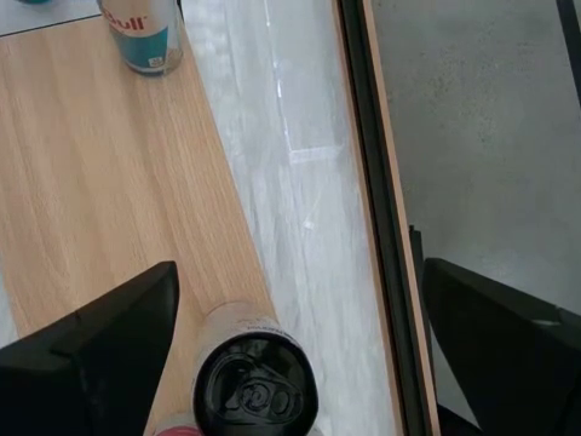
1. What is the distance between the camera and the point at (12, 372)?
approximately 0.043 metres
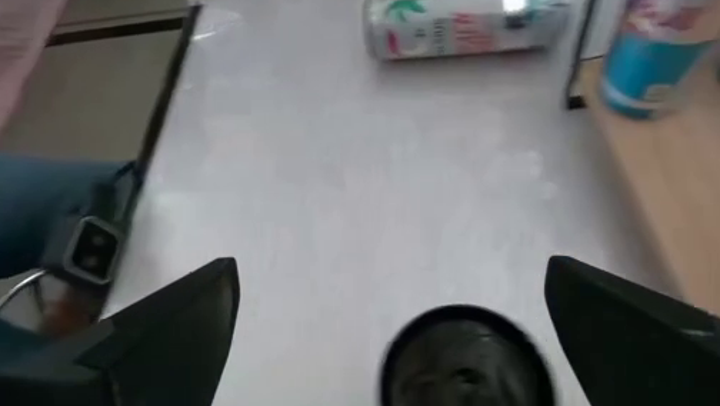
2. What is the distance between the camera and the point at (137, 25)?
approximately 1.836 metres
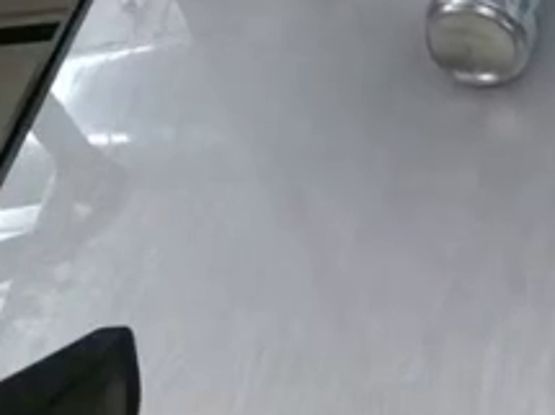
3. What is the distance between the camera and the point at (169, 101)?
approximately 0.509 metres
